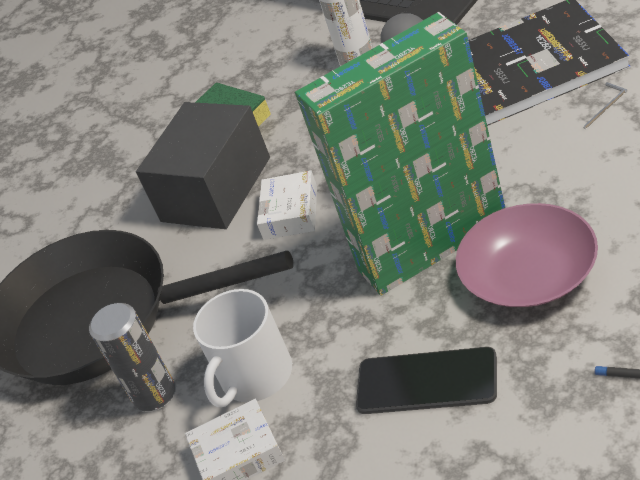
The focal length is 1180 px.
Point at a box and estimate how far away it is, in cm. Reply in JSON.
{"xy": [287, 205], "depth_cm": 148.5}
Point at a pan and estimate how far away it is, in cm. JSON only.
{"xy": [83, 285], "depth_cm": 152.1}
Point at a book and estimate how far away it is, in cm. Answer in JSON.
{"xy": [542, 59], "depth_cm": 157.4}
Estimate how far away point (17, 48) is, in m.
2.007
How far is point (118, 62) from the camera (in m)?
1.889
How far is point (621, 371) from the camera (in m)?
1.197
